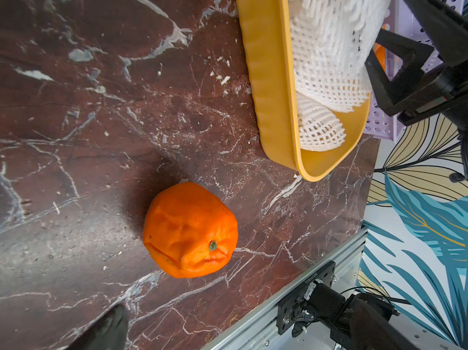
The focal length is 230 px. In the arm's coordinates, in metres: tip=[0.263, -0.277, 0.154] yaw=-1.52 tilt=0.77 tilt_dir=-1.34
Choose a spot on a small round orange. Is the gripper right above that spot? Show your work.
Small round orange: pixel (190, 224)
Spot straight below the gripper: (124, 206)
Offset right in the picture ≈ 0.027 m
Offset up in the picture ≈ -0.003 m
Picture right, in the arm's axes = (cos(yaw), sin(yaw)) = (cos(-1.52), sin(-1.52)) = (0.051, -0.999)
Picture up, in the arm's axes = (-sin(yaw), cos(yaw)) = (0.999, 0.051)
Move = offset right × picture right + offset up × picture up = 0.027 × (0.051, -0.999) + (-0.003) × (0.999, 0.051) = (-0.002, -0.027) m
Goal = tip + move = (0.263, -0.277) + (-0.002, -0.027) = (0.261, -0.304) m
Length of the move = √((-0.002)² + (-0.027)²) = 0.027 m
Lined up (within 0.02 m)? 0.027 ≥ 0.02, so no
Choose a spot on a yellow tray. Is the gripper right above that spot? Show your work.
Yellow tray: pixel (263, 7)
Spot straight below the gripper: (124, 206)
Offset right in the picture ≈ 0.111 m
Offset up in the picture ≈ 0.142 m
Picture right, in the arm's axes = (cos(yaw), sin(yaw)) = (cos(-1.52), sin(-1.52)) = (0.051, -0.999)
Picture up, in the arm's axes = (-sin(yaw), cos(yaw)) = (0.999, 0.051)
Move = offset right × picture right + offset up × picture up = 0.111 × (0.051, -0.999) + 0.142 × (0.999, 0.051) = (0.148, -0.104) m
Goal = tip + move = (0.263, -0.277) + (0.148, -0.104) = (0.411, -0.381) m
Length of the move = √(0.148² + (-0.104)²) = 0.181 m
Lined up (within 0.02 m)? 0.181 ≥ 0.02, so no
